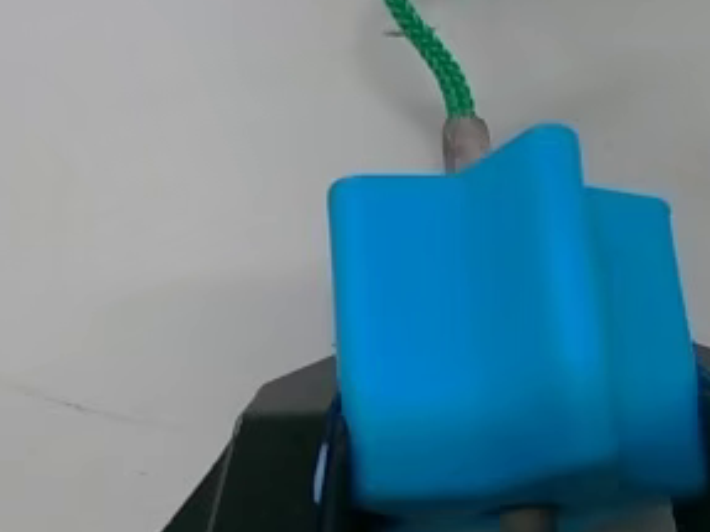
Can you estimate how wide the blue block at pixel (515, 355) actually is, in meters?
The blue block at pixel (515, 355): about 0.029 meters.
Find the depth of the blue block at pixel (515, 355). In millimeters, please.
75 millimeters, roughly.
